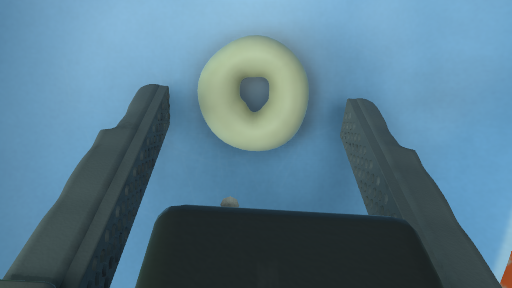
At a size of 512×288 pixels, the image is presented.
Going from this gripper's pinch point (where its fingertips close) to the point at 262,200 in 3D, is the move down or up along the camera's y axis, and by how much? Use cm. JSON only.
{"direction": "down", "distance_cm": 3.9}

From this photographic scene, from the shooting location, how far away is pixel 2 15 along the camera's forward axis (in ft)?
0.57

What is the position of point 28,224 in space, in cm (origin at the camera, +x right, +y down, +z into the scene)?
(-10.1, 3.6, 19.1)

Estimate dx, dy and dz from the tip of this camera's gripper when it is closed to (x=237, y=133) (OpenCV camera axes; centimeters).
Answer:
(-0.8, 0.9, 0.7)

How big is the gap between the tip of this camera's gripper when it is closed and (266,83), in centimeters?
2.4

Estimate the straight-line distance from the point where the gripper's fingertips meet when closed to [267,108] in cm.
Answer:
0.9

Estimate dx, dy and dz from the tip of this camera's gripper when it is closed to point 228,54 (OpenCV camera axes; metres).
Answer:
(-0.011, -0.023, 0.002)

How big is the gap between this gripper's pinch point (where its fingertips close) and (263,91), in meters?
0.02

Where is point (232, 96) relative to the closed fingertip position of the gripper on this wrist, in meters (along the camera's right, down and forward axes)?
(-0.010, -0.006, 0.006)

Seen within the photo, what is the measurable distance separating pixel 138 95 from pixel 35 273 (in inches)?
3.28

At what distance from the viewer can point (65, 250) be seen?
8.5 centimetres

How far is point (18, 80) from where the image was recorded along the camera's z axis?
0.18 meters

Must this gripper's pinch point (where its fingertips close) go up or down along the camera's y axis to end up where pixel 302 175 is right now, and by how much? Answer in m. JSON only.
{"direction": "down", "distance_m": 0.027}

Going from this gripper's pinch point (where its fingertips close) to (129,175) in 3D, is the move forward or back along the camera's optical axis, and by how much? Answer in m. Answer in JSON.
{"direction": "back", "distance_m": 0.057}

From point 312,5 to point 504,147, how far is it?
0.10m

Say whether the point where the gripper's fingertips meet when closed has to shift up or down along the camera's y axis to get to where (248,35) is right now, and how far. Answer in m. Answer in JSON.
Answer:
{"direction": "up", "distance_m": 0.032}

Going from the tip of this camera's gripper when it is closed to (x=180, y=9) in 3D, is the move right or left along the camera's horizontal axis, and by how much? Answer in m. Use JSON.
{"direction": "left", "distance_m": 0.032}

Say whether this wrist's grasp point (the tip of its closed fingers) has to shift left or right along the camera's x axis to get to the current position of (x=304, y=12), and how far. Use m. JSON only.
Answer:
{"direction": "right", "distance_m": 0.020}

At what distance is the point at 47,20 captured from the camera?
17.8 centimetres

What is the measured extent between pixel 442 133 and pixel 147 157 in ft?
0.42
